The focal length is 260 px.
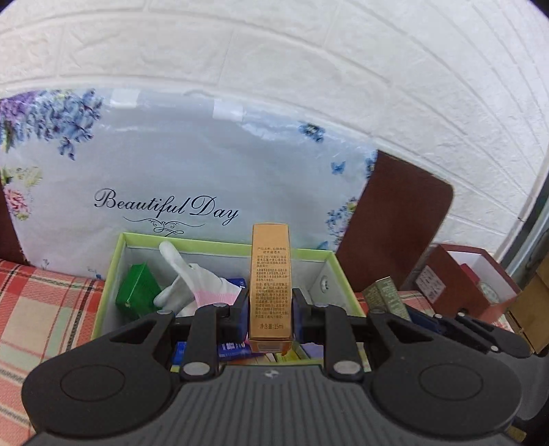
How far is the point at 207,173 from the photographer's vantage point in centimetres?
25.9

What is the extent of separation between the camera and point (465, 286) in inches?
14.48

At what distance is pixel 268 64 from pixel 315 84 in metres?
0.058

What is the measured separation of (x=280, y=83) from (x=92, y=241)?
0.296 m

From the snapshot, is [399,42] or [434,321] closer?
[434,321]

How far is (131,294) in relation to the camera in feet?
0.782

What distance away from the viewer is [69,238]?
0.259 m

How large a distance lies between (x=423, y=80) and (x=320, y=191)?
22.2 cm

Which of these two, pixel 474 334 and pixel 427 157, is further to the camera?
pixel 427 157

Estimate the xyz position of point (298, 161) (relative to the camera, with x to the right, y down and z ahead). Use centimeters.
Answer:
(3.0, -7.9, 27.3)

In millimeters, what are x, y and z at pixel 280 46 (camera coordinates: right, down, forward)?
(10, -193, 215)

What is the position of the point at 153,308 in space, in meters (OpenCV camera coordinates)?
(-0.138, 0.090, 0.270)

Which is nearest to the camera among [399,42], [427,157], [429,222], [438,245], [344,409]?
[344,409]

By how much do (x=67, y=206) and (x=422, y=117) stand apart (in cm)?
48.3

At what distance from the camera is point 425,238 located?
406 millimetres

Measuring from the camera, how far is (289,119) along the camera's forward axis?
25.0cm

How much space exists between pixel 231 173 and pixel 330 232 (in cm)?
15.8

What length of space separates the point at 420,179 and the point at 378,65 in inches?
7.01

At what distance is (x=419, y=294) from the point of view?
0.467 meters

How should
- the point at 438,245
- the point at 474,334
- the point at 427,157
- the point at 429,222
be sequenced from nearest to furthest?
1. the point at 474,334
2. the point at 427,157
3. the point at 429,222
4. the point at 438,245

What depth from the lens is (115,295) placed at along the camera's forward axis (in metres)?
0.227

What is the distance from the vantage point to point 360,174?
0.984ft
